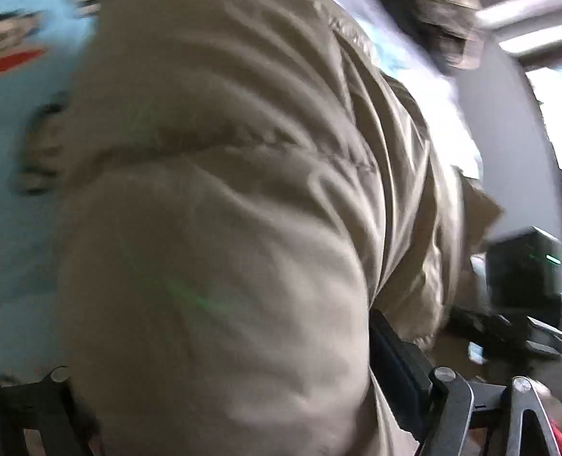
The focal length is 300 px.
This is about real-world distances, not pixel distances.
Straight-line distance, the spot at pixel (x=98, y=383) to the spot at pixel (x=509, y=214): 135 cm.
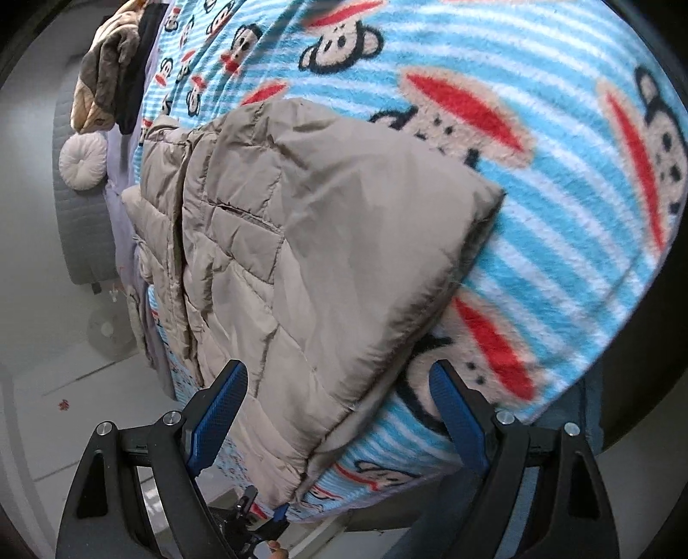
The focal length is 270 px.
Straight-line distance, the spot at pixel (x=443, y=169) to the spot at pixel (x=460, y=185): 1 cm.
